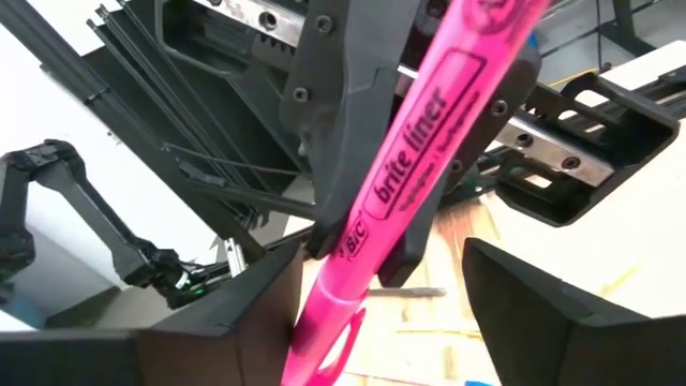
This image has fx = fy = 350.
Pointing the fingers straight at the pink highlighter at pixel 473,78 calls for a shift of 0 inches right and 2 inches up.
